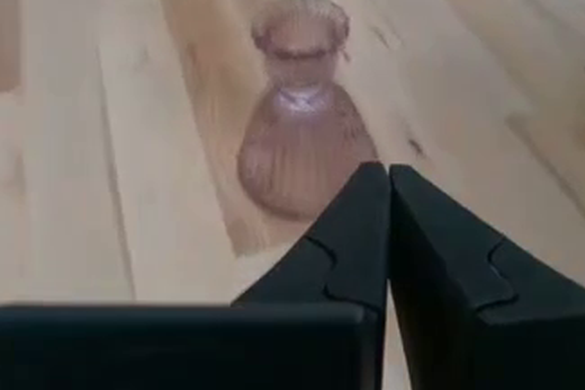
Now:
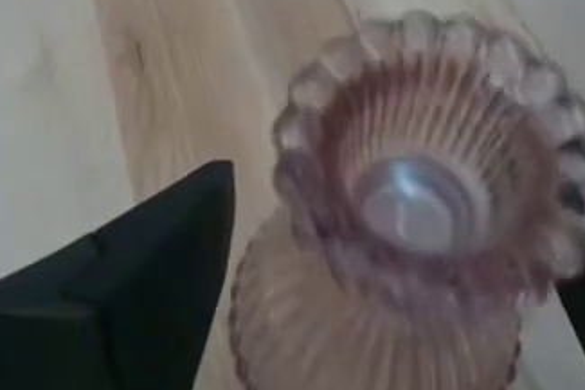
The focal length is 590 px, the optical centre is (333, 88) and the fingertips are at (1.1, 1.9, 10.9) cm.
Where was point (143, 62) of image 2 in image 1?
[195, 54]
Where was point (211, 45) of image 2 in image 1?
[232, 50]
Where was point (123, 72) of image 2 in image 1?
[186, 59]
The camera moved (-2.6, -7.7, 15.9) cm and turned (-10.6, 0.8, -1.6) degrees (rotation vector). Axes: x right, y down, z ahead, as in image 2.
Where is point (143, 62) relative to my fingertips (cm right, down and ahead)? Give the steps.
Same point in image 1: (195, 54)
Lens distortion: small
Without the rotation = (195, 54) rotated by (10.6, -0.8, 1.6) degrees = (185, -62)
Shift in y = -62 − 62 = -124 px
Pixels from centre = -62 − 88 = -150 px
Depth = (focal length × move down − pixels from centre × move ahead) ÷ shift = (590 × (-7.7) − (-150) × 15.9) ÷ (-124) = (-4543 − (-2385)) ÷ (-124) = -2158 ÷ (-124) = 17.4 cm
Right of the camera = (x − centre x) × depth ÷ focal length = (143 − 333) × 17.4 ÷ 590 = -5.6 cm
Down from the camera = (y − centre y) × depth ÷ focal length = (62 − 88) × 17.4 ÷ 590 = -0.8 cm
Offset = (right, down, depth) − fingertips = (-5.6, -0.8, 17.4) − (1.1, 1.9, 10.9) = (-6.7, -2.7, 6.5) cm
Is that point where the fingertips would close? no
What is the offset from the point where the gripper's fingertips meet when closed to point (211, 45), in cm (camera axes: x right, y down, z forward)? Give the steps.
Same point in image 1: (232, 50)
Lens distortion: small
Without the rotation = (232, 50) rotated by (10.6, -0.8, 1.6) degrees = (223, -66)
Shift in y = -66 − 45 = -111 px
Pixels from centre = -66 − 88 = -154 px
Depth = (focal length × move down − pixels from centre × move ahead) ÷ shift = (590 × (-7.7) − (-154) × 15.9) ÷ (-111) = (-4543 − (-2448.6)) ÷ (-111) = -2094.4 ÷ (-111) = 18.9 cm
Right of the camera = (x − centre x) × depth ÷ focal length = (211 − 333) × 18.9 ÷ 590 = -3.9 cm
Down from the camera = (y − centre y) × depth ÷ focal length = (45 − 88) × 18.9 ÷ 590 = -1.4 cm
Offset = (right, down, depth) − fingertips = (-3.9, -1.4, 18.9) − (1.1, 1.9, 10.9) = (-5.0, -3.3, 8.0) cm
Is that point where the fingertips would close? no
